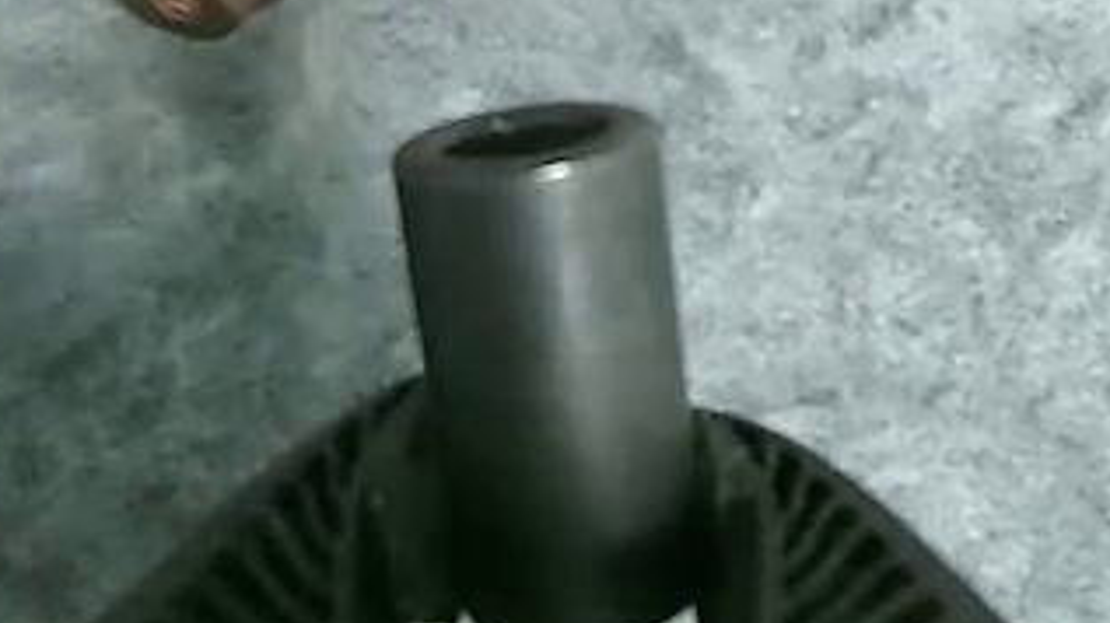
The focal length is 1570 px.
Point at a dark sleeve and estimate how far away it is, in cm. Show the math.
Pixel: (537, 316)
Edge pixels: (427, 391), (681, 360)
Apparent span = sqrt((681 - 427)^2 + (391 - 360)^2) = 256 px
Actual span: about 1.9 cm
Depth = focal length * actual span / apparent span = 1570 * 1.9 / 256 = 11.7 cm
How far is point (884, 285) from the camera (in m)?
0.185
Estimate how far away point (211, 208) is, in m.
0.170
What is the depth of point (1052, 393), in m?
0.184
